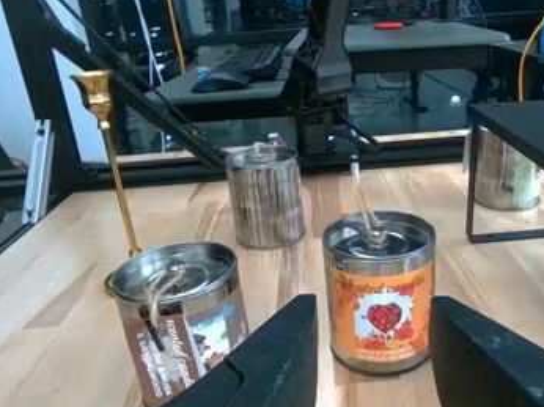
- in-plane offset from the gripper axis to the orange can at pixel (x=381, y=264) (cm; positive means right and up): [+2, -7]
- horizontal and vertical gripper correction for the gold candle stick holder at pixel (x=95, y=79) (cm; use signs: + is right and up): [-20, +3]
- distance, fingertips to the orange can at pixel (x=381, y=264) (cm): 20
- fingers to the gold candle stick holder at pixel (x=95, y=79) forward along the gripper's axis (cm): 33
